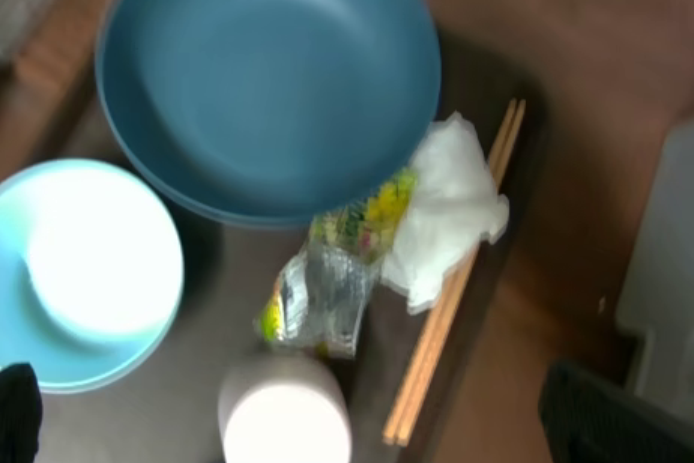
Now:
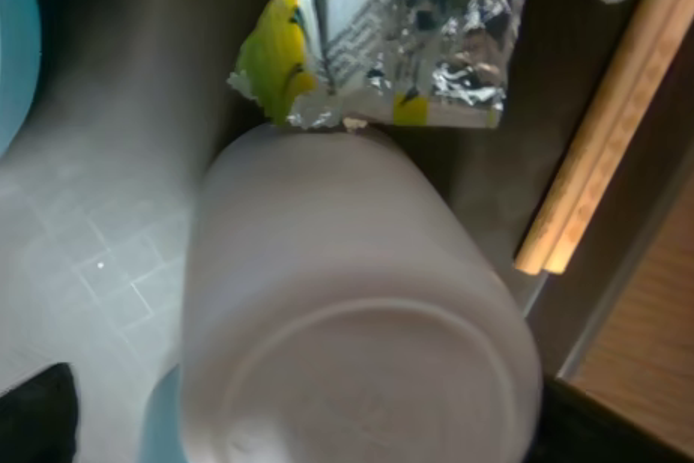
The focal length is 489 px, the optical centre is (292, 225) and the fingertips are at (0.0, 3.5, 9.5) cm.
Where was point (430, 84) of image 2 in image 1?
[328, 336]
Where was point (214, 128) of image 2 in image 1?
[246, 346]
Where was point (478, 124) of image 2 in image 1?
[348, 356]
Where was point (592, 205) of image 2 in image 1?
[416, 400]
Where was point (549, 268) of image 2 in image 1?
[398, 439]
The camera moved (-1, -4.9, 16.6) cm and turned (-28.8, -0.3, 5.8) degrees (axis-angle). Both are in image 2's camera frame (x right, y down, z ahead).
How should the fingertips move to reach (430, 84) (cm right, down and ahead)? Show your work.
In image 1: (328, 336)
Lens distortion: small
Without the rotation = (328, 336) rotated by (28.8, 0.3, -5.8) degrees = (330, 81)
Parallax in x = 330 - 430 = -100 px
Pixels from centre = 330 - 292 = 38 px
Depth = (focal length · move right - pixels from centre · move ahead) / parallax = (489 · (-1) - 38 · 16.6) / (-100) = (-489 - 630.8) / (-100) = -1119.8 / (-100) = 11.2 cm
Right of the camera = (x - centre x) · depth / focal length = (430 - 292) · 11.2 / 489 = 3.2 cm
Down from the camera = (y - centre y) · depth / focal length = (84 - 225) · 11.2 / 489 = -3.2 cm
Offset = (right, down, depth) - fingertips = (3.2, -3.2, 11.2) - (0.0, 3.5, 9.5) = (3.2, -6.7, 1.7) cm
Is that point where the fingertips would close? no
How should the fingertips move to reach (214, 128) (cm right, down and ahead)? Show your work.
In image 1: (246, 346)
Lens distortion: small, but there's too little parallax to triangulate reliably
Estimated depth ≈ 13.9 cm
Right of the camera = (x - centre x) · depth / focal length = (214 - 292) · 13.9 / 489 = -2.2 cm
Down from the camera = (y - centre y) · depth / focal length = (128 - 225) · 13.9 / 489 = -2.8 cm
Offset = (right, down, depth) - fingertips = (-2.2, -2.8, 13.9) - (0.0, 3.5, 9.5) = (-2.2, -6.3, 4.4) cm
Is that point where the fingertips would close? no
